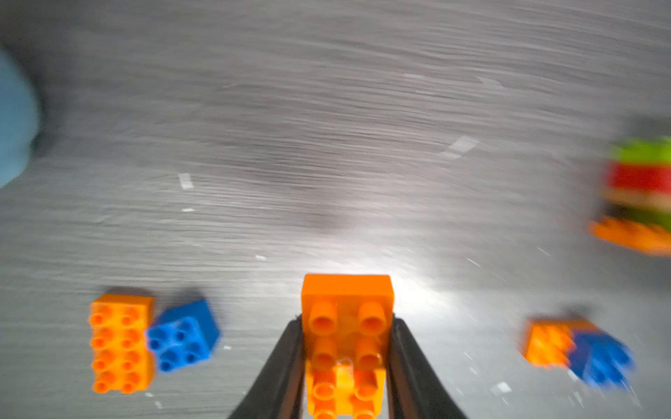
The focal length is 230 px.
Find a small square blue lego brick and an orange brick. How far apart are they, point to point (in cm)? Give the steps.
Small square blue lego brick: pixel (182, 335), depth ≈ 15.2 cm
Orange brick: pixel (120, 319), depth ≈ 15.2 cm
Difference in the image plane ≈ 4.2 cm
Depth difference = 15.2 − 15.2 = 0.0 cm
Distance = √(difference in the image plane² + depth difference²) = √(4.2² + 0.0²) = 4.2 cm
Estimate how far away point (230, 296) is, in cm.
16.9
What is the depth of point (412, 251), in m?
0.179
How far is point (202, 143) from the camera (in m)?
0.149
